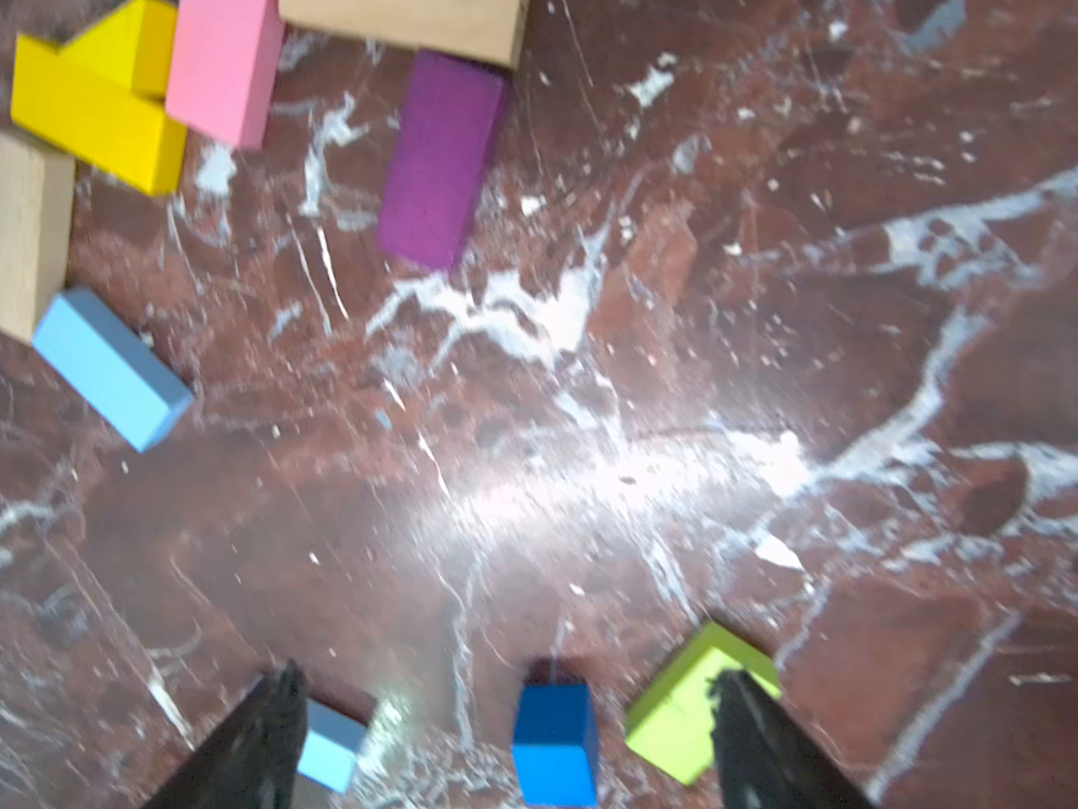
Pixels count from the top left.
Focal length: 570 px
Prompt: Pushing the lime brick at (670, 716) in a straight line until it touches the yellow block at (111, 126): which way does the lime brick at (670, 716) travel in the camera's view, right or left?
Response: left

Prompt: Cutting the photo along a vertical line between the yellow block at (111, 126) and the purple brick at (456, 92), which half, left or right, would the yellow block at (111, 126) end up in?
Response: left

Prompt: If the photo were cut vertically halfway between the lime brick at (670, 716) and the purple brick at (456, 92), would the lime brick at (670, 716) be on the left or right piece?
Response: right

